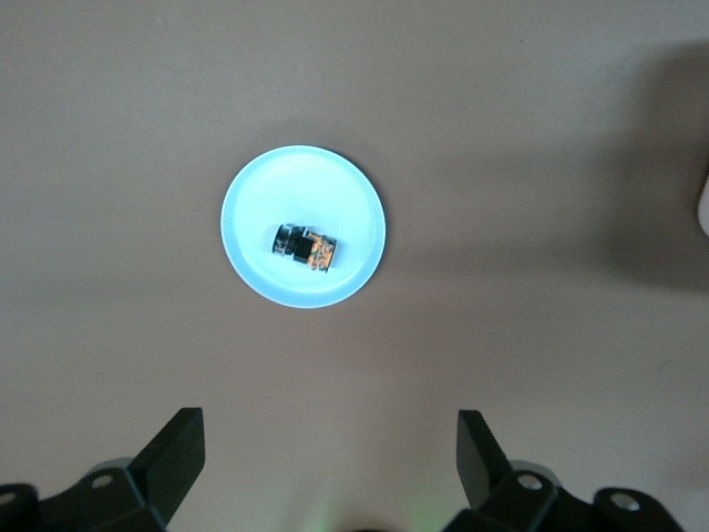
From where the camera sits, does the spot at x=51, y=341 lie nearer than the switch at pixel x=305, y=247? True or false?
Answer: False.
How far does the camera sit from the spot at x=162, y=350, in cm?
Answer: Somewhere near 56.4 cm.
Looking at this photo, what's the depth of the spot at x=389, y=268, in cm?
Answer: It's roughly 51.0 cm from the lens.
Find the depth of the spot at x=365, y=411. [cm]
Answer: Looks like 57.5 cm.
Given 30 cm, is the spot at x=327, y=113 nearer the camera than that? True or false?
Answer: False.
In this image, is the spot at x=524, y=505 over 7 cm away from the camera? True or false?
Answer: True.
